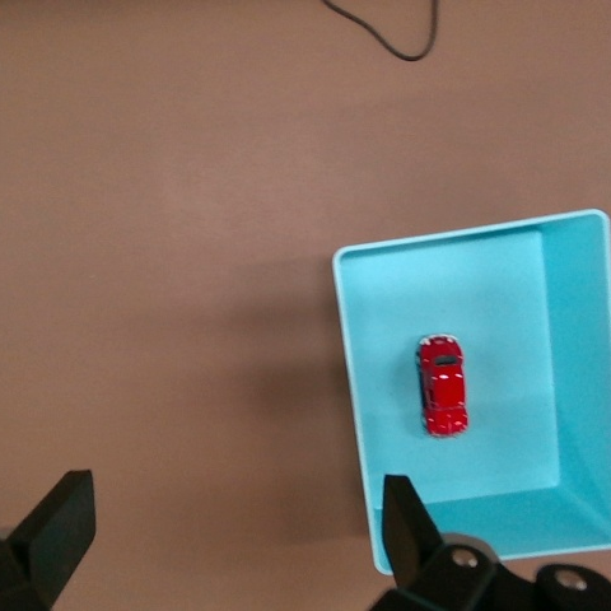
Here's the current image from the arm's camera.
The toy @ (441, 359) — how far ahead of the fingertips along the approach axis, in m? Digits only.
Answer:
0.346
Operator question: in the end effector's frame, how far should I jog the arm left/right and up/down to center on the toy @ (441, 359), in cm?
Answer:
18.7 to the right, 3.5 down
